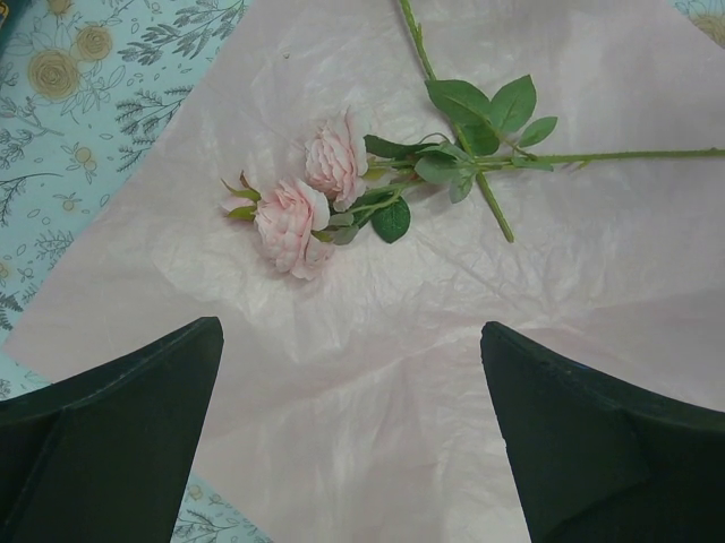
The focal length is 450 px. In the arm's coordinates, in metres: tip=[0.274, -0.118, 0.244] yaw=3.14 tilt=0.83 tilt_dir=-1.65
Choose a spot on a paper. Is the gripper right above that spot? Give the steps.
Paper: at (351, 430)
Where the gripper would land: (332, 283)
Error right in the picture ≈ 0.014 m
Error up in the picture ≈ -0.118 m
Picture right, in the arm's axes = (cos(yaw), sin(yaw)) = (cos(3.14), sin(3.14)) = (-1.000, 0.002)
Picture up, in the arm's axes = (-sin(yaw), cos(yaw)) = (-0.002, -1.000)
Move = error right × picture right + error up × picture up = 0.014 × (-1.000, 0.002) + (-0.118) × (-0.002, -1.000) = (-0.014, 0.118) m
Goal = tip + move = (0.274, -0.118) + (-0.014, 0.118) = (0.260, 0.000) m
Length of the move = √((-0.014)² + 0.118²) = 0.119 m
Lined up (within 0.02 m)? 0.119 ≥ 0.02, so no
